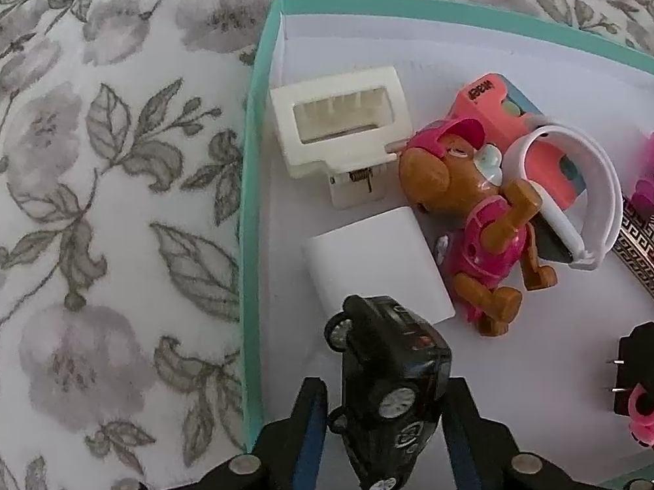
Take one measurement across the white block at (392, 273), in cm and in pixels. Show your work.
Real span: about 4.1 cm
Endpoints: (319, 300), (433, 259)
Span in the image = sqrt((433 - 319)^2 + (300 - 259)^2) = 121 px
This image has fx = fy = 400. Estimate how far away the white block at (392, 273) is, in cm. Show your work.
Distance from the camera = focal length * real span / span in the image = 400 * 4.1 / 121 = 13.6 cm
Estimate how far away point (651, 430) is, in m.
0.12
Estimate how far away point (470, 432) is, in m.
0.09
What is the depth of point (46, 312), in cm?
13.7
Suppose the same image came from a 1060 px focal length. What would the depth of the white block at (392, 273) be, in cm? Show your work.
Distance from the camera = focal length * real span / span in the image = 1060 * 4.1 / 121 = 35.9 cm
